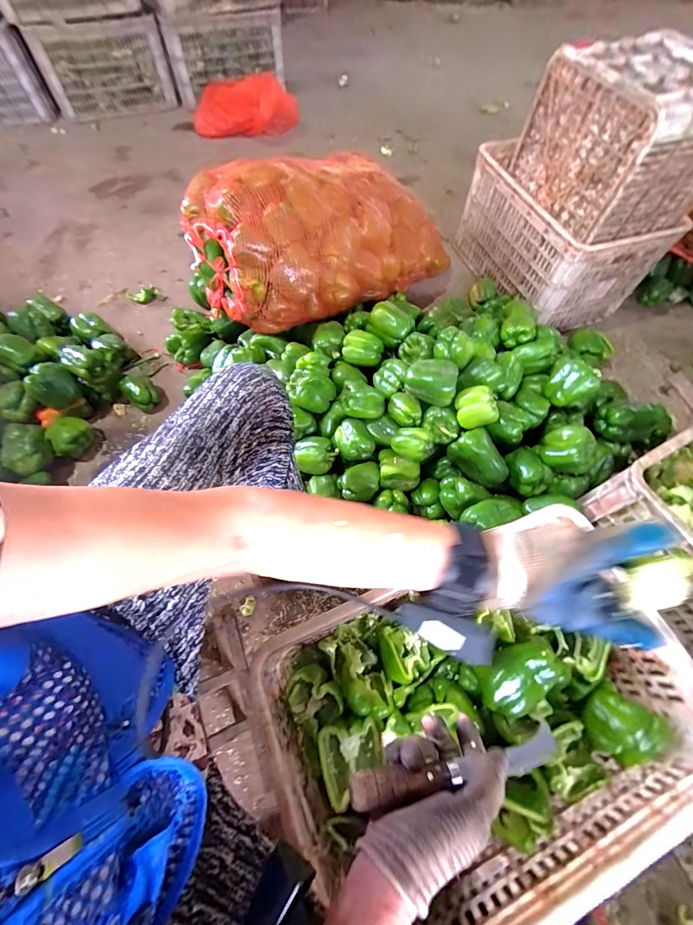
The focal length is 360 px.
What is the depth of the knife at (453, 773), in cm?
31.3
